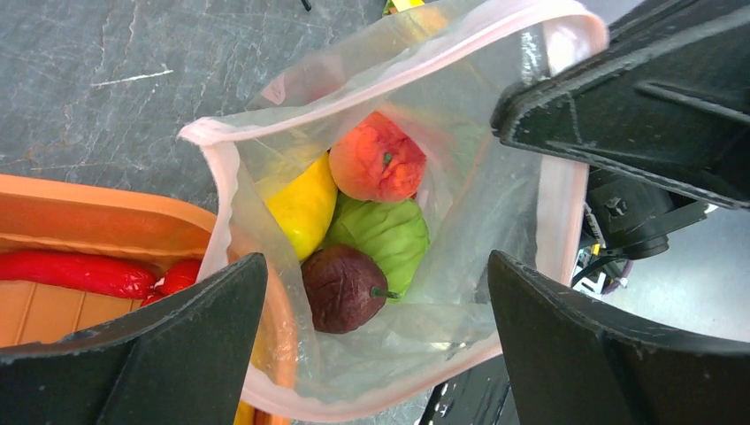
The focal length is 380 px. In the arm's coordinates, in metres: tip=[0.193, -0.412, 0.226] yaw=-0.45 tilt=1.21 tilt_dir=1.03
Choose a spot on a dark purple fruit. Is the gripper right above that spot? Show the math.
Dark purple fruit: at (340, 288)
Spot straight below the gripper: (346, 285)
Offset right in the image: about -0.003 m
Offset up in the image: about -0.001 m
Image right, in the arm's axes = (cos(yaw), sin(yaw)) = (cos(-0.45), sin(-0.45)) = (0.900, -0.435)
Image up, in the arm's axes = (-sin(yaw), cos(yaw)) = (0.435, 0.900)
Move = offset right * image right + offset up * image up = -0.003 * (0.900, -0.435) + (-0.001) * (0.435, 0.900) = (-0.003, 0.000) m
Goal = tip + move = (0.193, -0.412) + (-0.003, 0.000) = (0.190, -0.412) m
Distance to move = sqrt((-0.003)^2 + 0.000^2) = 0.003 m
Lined up (within 0.02 m)? 0.003 < 0.02, so yes
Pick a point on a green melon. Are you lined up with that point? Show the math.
Green melon: at (386, 235)
Spot straight below the gripper: (346, 285)
Offset right in the image: about 0.027 m
Offset up in the image: about 0.035 m
Image right, in the arm's axes = (cos(yaw), sin(yaw)) = (cos(-0.45), sin(-0.45)) = (0.900, -0.435)
Image up, in the arm's axes = (-sin(yaw), cos(yaw)) = (0.435, 0.900)
Move = offset right * image right + offset up * image up = 0.027 * (0.900, -0.435) + 0.035 * (0.435, 0.900) = (0.040, 0.020) m
Goal = tip + move = (0.193, -0.412) + (0.040, 0.020) = (0.233, -0.392) m
Distance to move = sqrt(0.040^2 + 0.020^2) = 0.045 m
Lined up (within 0.02 m)? 0.045 >= 0.02, so no
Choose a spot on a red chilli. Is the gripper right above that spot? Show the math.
Red chilli: at (80, 273)
Spot straight below the gripper: (346, 285)
Offset right in the image: about -0.170 m
Offset up in the image: about 0.014 m
Image right, in the arm's axes = (cos(yaw), sin(yaw)) = (cos(-0.45), sin(-0.45)) = (0.900, -0.435)
Image up, in the arm's axes = (-sin(yaw), cos(yaw)) = (0.435, 0.900)
Move = offset right * image right + offset up * image up = -0.170 * (0.900, -0.435) + 0.014 * (0.435, 0.900) = (-0.147, 0.087) m
Goal = tip + move = (0.193, -0.412) + (-0.147, 0.087) = (0.046, -0.325) m
Distance to move = sqrt((-0.147)^2 + 0.087^2) = 0.171 m
Lined up (within 0.02 m)? 0.171 >= 0.02, so no
